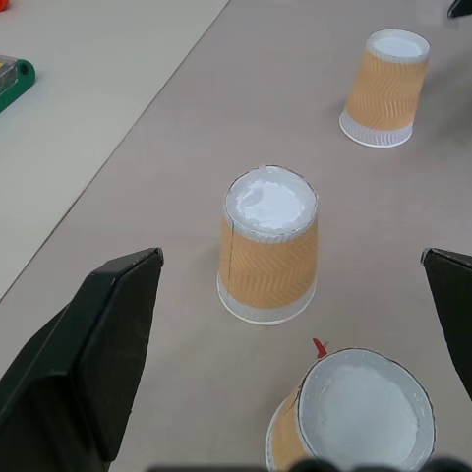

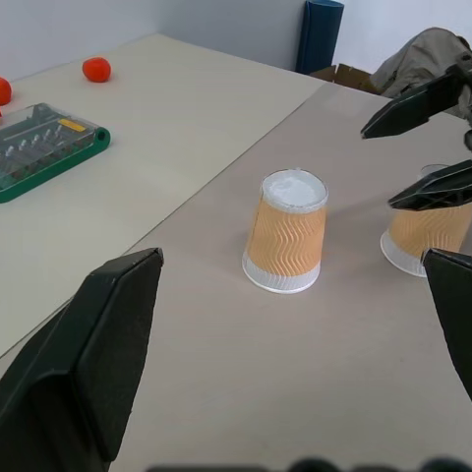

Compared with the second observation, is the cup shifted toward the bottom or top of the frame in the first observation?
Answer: top
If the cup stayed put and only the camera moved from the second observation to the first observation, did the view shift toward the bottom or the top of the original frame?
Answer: the bottom
